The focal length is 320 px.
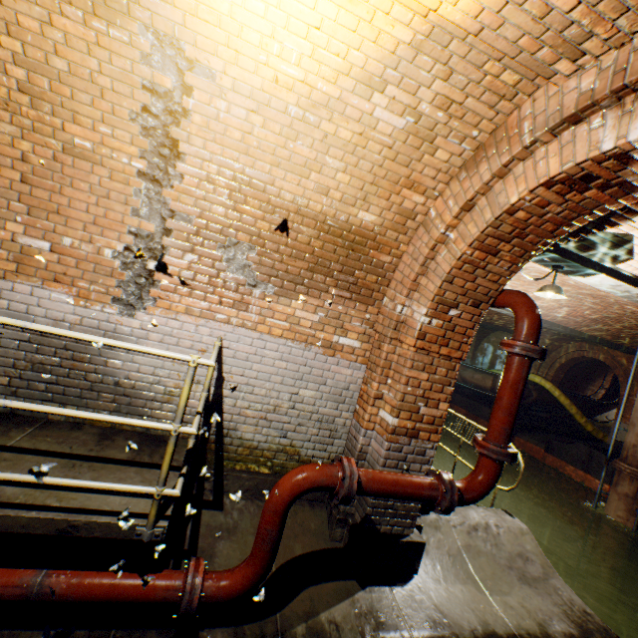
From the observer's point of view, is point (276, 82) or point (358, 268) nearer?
point (276, 82)

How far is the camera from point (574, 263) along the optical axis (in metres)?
4.80

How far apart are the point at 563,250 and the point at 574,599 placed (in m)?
4.58

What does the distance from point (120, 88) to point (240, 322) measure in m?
2.33

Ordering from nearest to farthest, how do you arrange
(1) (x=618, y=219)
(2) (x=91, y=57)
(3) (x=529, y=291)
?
(2) (x=91, y=57), (1) (x=618, y=219), (3) (x=529, y=291)

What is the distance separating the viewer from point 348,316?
394 centimetres

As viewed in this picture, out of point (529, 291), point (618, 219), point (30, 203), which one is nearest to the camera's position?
point (30, 203)

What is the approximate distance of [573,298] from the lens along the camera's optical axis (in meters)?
8.66

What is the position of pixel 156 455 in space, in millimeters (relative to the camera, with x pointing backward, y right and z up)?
(-3145, -1607, -1341)

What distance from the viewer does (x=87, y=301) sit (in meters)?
3.24

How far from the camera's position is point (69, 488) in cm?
240

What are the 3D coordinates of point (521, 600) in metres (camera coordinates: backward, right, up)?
(-3.71, 2.36, -3.28)

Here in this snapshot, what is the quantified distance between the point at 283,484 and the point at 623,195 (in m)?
3.39

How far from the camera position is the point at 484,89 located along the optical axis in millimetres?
2477

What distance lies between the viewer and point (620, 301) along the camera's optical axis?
7496 millimetres

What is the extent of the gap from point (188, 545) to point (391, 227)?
3.87 m

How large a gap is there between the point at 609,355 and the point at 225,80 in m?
18.9

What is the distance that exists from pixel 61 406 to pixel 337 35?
4165 millimetres

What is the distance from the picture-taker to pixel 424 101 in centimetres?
262

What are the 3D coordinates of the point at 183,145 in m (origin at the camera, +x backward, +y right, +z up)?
(-2.96, -1.25, 1.62)

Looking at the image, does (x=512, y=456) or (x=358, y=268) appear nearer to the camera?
(x=512, y=456)

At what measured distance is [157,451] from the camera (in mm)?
3219

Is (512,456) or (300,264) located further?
(300,264)
